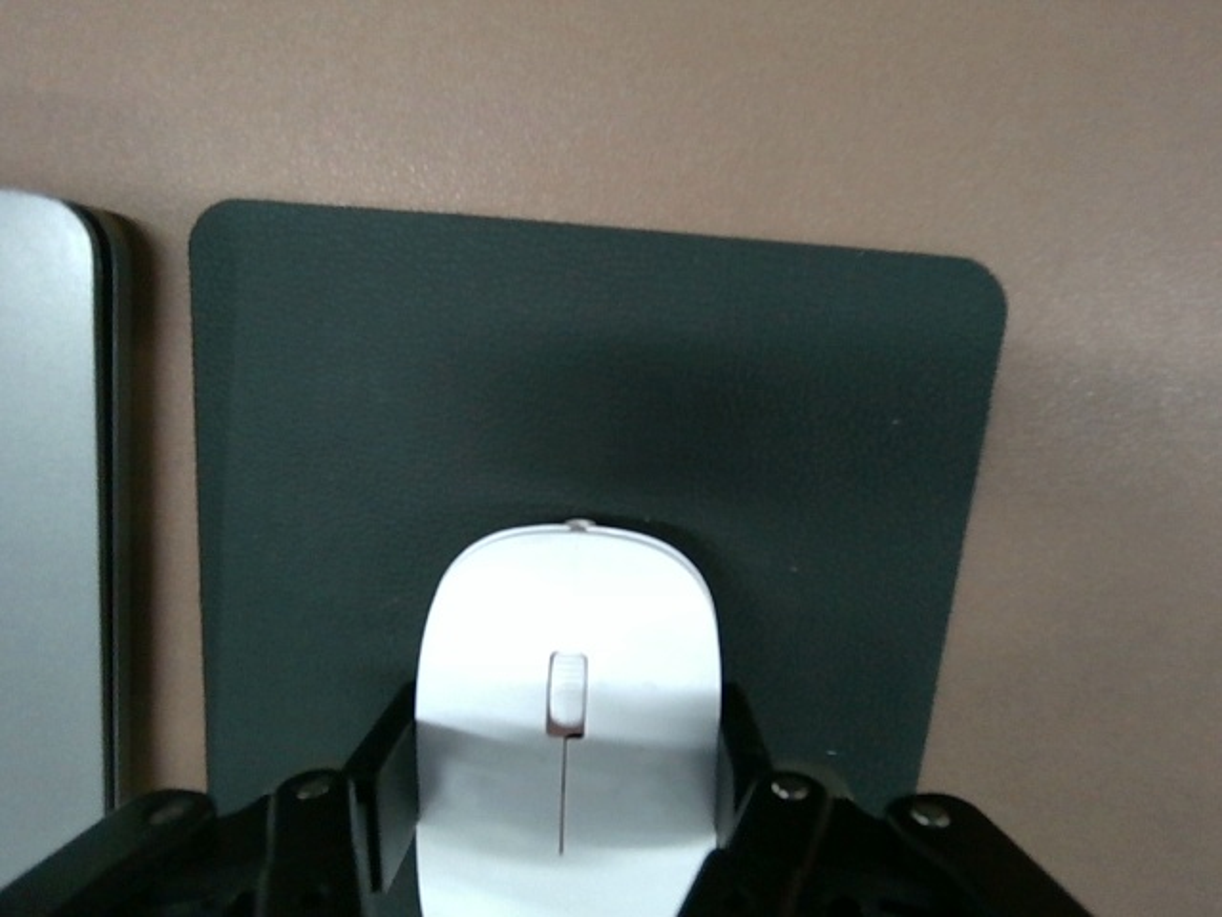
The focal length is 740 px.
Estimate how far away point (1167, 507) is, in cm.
15.0
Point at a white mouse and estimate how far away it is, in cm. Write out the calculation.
Pixel: (569, 673)
Edges: (417, 719), (718, 719)
Size in pixels = 718 - 417 = 301 px
Actual size ≈ 5.5 cm
Depth = focal length · actual size / size in pixels = 740 · 5.5 / 301 = 13.5 cm
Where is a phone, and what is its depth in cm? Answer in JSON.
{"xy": [65, 314], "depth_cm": 14.0}
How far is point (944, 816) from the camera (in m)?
0.105
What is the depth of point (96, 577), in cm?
15.4
